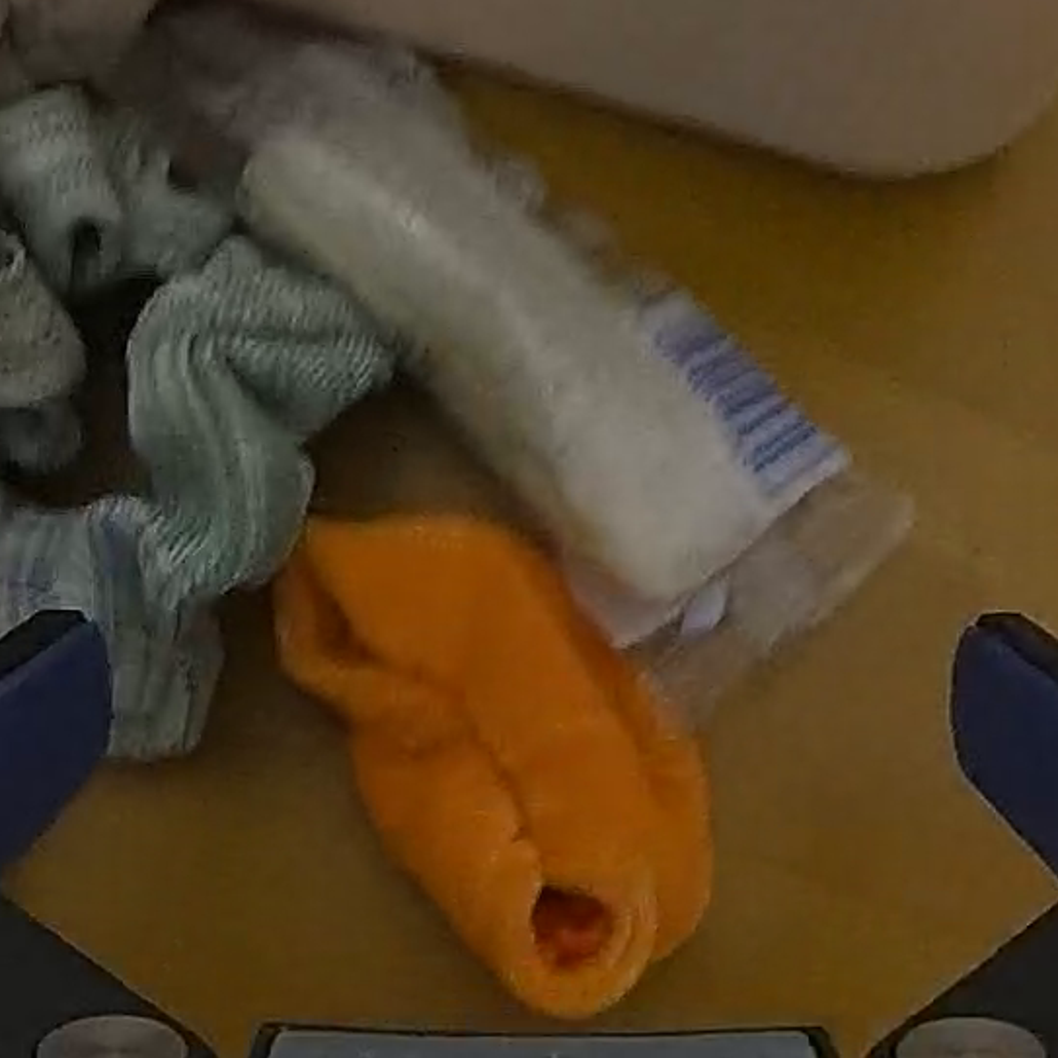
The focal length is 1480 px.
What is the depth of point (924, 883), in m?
0.167
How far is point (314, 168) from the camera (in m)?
0.192
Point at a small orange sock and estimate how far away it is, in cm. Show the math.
Pixel: (521, 768)
Edge pixels: (322, 520), (666, 954)
Size in pixels = sqrt((666 - 322)^2 + (954 - 520)^2) = 554 px
True size: about 6.4 cm
Depth = focal length * true size / size in pixels = 1480 * 6.4 / 554 = 17.1 cm
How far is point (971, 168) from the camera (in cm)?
22.2
